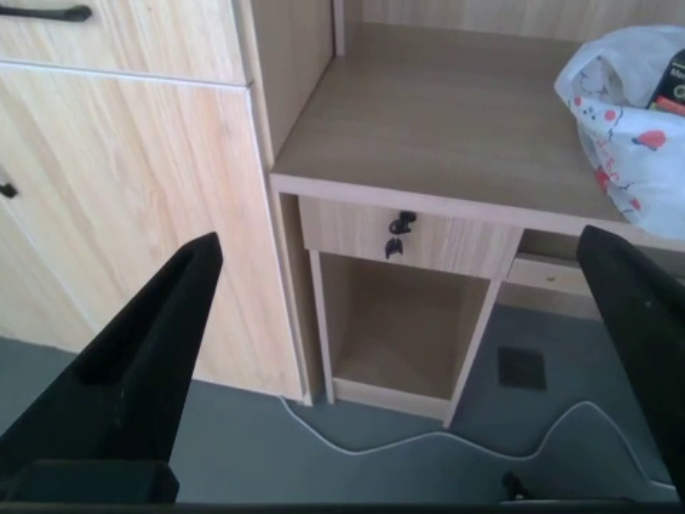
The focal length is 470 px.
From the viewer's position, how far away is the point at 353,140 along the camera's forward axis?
575mm

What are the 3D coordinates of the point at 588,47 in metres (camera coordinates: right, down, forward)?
(0.295, -0.250, 0.561)

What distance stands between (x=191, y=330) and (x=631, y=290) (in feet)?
0.33

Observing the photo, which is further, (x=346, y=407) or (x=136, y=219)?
(x=346, y=407)

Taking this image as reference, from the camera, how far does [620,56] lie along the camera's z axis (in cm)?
57.4

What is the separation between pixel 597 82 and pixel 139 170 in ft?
1.85

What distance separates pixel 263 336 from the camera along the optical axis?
0.78 m

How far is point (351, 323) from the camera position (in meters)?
0.98

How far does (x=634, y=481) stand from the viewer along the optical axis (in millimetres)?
876

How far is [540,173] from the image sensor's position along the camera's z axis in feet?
1.75

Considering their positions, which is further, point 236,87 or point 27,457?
point 236,87

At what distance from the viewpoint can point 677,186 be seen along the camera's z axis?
449mm

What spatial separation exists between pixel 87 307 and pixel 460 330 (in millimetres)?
671

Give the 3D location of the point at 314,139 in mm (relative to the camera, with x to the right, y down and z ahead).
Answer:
(-33, -142, 577)

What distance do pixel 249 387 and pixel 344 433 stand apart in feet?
0.70

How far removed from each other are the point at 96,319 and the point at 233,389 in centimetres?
31.3

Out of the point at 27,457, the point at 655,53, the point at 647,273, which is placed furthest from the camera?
the point at 655,53

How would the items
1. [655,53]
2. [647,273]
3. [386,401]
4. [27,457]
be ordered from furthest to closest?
[386,401] → [655,53] → [647,273] → [27,457]

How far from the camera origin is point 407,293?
1035 millimetres

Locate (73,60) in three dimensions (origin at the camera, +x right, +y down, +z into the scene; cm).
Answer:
(-26.9, -19.6, 48.1)

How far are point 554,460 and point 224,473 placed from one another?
0.64m

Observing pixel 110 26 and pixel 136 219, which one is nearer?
pixel 110 26

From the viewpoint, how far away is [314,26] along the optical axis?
2.004ft
